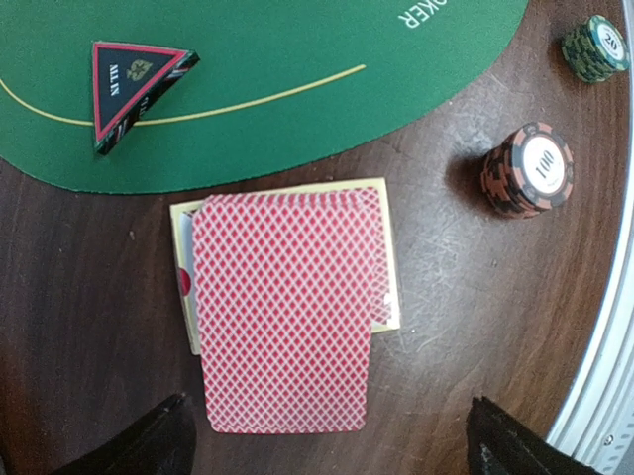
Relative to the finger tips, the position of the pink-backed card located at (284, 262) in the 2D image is higher.
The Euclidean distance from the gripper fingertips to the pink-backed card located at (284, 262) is 5.5 centimetres.
